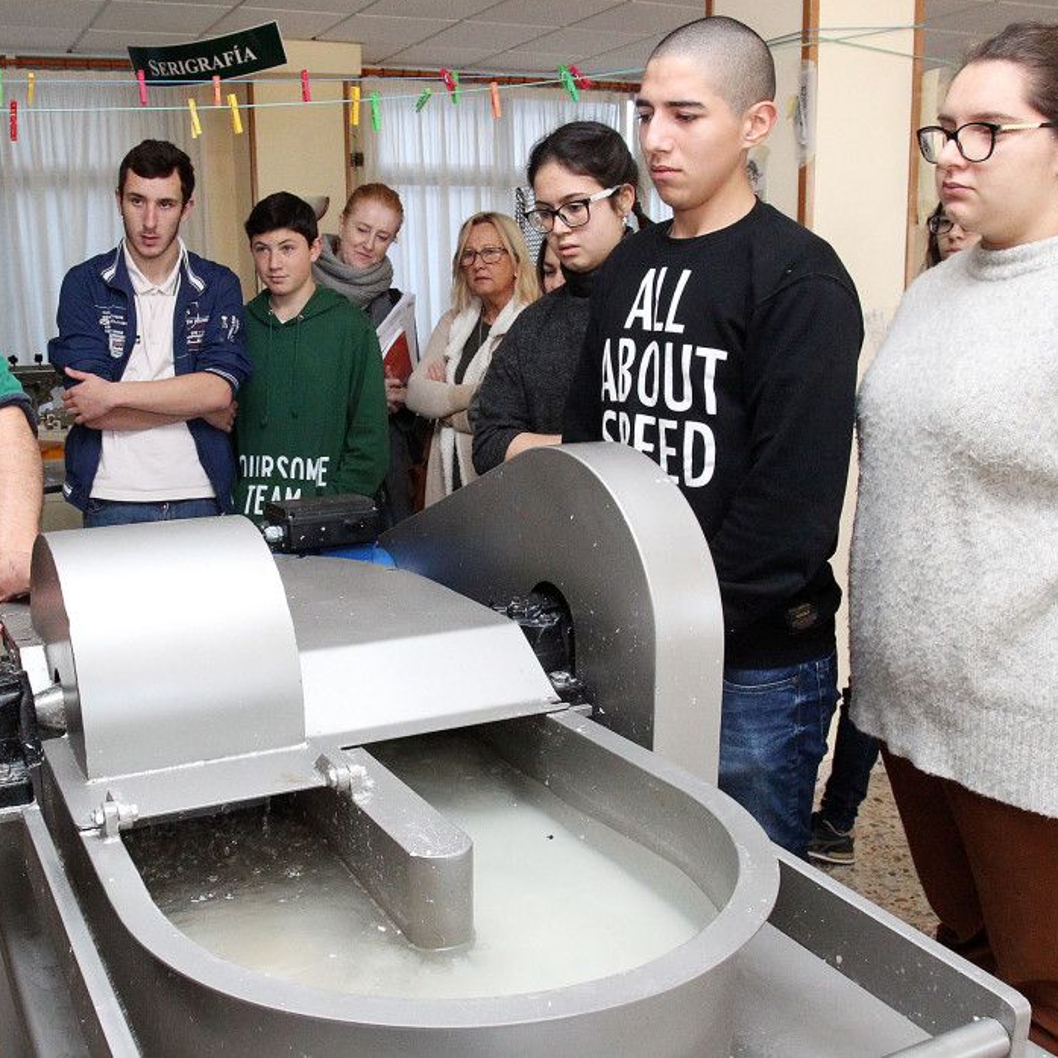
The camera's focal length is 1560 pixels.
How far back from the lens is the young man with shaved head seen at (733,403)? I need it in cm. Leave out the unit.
169.0
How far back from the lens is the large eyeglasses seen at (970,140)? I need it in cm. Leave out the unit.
155.1
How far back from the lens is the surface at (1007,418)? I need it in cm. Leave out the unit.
149.5
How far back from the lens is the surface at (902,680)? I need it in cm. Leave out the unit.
163.3
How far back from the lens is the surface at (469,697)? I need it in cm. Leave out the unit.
123.8
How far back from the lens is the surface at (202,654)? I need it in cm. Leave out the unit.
112.8
